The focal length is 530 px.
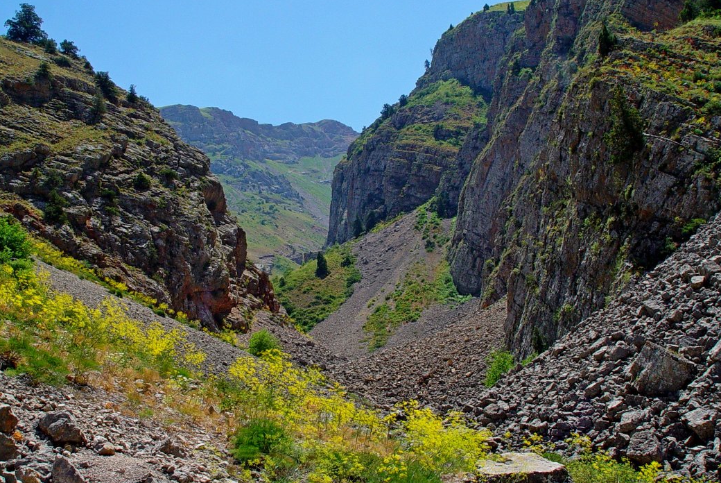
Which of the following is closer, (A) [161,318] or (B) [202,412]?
(B) [202,412]

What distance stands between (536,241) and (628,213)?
12471 millimetres

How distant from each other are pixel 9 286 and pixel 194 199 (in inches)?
1205

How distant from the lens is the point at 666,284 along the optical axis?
1776cm

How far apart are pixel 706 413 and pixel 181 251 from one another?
3600 cm

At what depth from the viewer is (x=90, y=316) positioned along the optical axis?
54.3 feet

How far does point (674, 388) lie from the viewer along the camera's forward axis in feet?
42.8

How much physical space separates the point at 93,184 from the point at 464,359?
30134mm

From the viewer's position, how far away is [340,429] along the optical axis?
13451 millimetres

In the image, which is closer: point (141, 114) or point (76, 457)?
point (76, 457)

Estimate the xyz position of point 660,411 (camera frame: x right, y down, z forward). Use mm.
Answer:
(7218, 4075, 12719)

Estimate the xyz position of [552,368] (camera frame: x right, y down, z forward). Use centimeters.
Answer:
(696, 459, 1917)

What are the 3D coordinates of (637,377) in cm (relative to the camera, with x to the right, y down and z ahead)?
(740, 363, 1410)

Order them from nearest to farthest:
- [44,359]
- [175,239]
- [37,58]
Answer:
[44,359] < [175,239] < [37,58]

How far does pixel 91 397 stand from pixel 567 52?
82531 millimetres

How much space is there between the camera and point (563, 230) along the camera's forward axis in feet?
101

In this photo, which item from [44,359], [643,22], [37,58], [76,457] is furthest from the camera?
[643,22]

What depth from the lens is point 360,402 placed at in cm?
2459

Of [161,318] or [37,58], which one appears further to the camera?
[37,58]

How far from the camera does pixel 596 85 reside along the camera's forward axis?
2861 centimetres

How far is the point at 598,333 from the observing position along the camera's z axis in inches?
751

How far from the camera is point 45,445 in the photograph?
7.94m

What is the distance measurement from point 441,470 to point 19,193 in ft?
113
